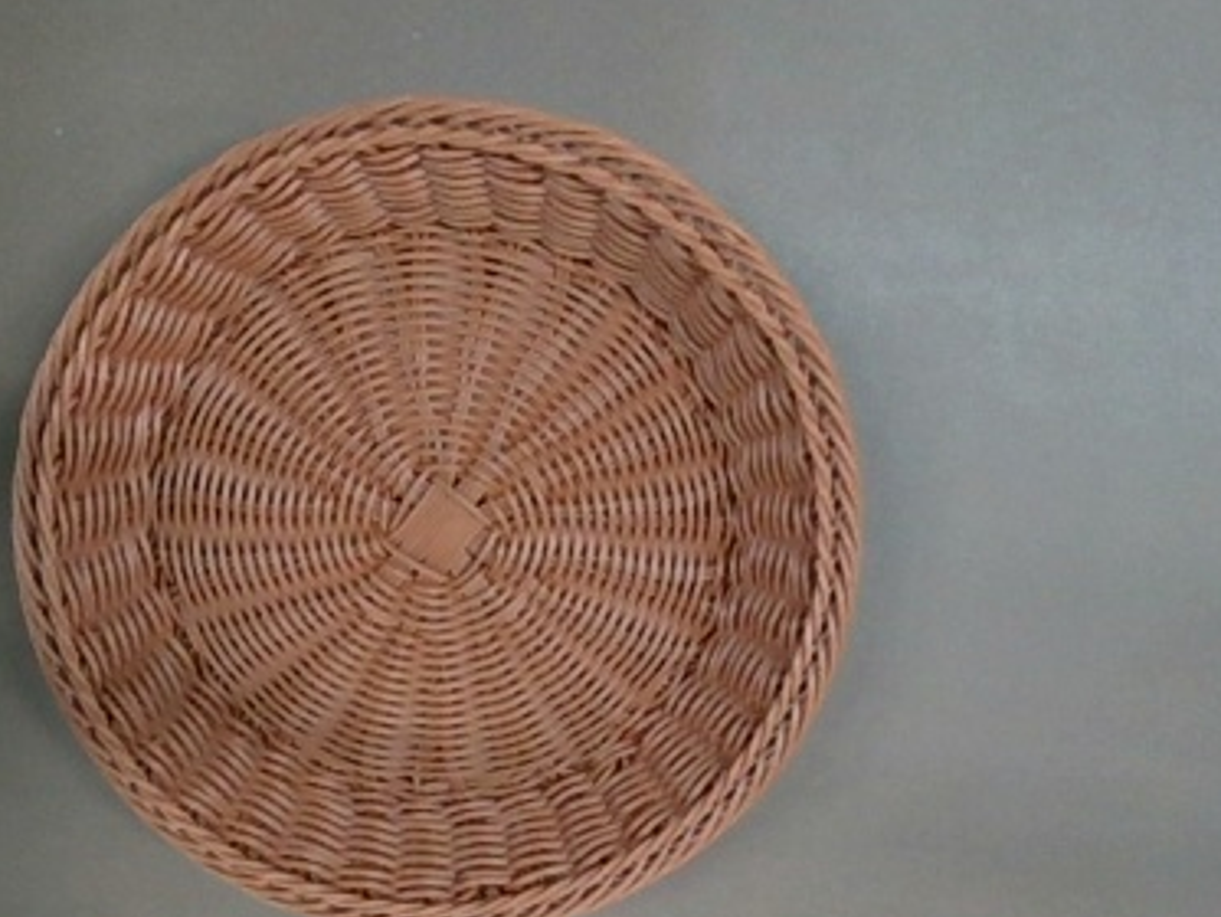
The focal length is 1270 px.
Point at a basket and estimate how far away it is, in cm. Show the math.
Location: (440, 466)
Opposite edges: (14, 517), (856, 517)
Apparent size = 856 - 14 = 842 px
Real size ≈ 29.0 cm
Depth = focal length * real size / apparent size = 1270 * 29.0 / 842 = 43.7 cm
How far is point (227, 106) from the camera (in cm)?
45.5
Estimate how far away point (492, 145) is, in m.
0.41
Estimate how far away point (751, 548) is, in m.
0.47
